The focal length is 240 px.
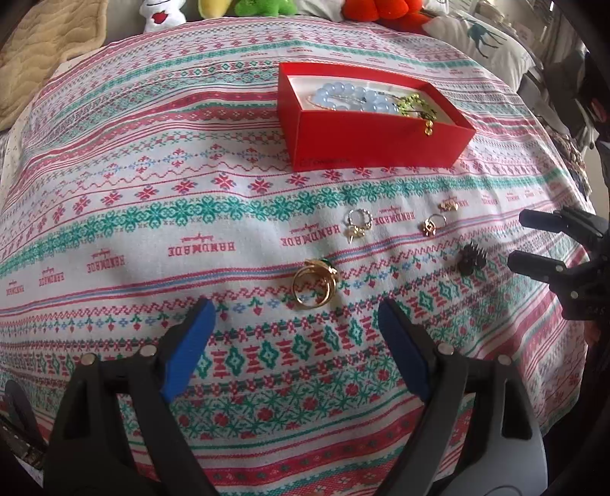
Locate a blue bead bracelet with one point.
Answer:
(343, 95)

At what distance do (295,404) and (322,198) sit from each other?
13.4cm

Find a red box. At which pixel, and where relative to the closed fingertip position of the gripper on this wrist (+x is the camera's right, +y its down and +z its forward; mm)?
(381, 140), offset (69, -114, 35)

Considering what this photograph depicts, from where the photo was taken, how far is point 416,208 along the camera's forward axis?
179 mm

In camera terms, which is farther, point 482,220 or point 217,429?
point 482,220

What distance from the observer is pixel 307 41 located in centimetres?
28.9

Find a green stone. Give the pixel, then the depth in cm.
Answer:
[314,282], 14.0 cm

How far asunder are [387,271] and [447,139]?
14.0cm

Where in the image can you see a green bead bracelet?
(413, 104)

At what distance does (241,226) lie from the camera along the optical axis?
0.145 metres

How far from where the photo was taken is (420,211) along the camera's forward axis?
17.9 centimetres

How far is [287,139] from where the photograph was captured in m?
0.189

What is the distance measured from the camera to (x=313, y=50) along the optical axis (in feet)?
0.935

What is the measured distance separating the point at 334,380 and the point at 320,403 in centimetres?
1.4

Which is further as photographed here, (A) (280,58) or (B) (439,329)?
(A) (280,58)

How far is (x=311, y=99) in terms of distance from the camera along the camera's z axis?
0.168 meters

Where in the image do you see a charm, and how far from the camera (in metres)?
(358, 223), 0.164 metres

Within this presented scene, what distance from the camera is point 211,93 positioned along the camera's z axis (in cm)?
20.0

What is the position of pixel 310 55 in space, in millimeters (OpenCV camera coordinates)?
(24, -285, 278)

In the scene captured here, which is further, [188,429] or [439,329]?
[439,329]

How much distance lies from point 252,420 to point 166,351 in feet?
0.194

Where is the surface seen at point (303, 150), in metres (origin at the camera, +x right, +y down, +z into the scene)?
(0.006, -0.066, 0.163)
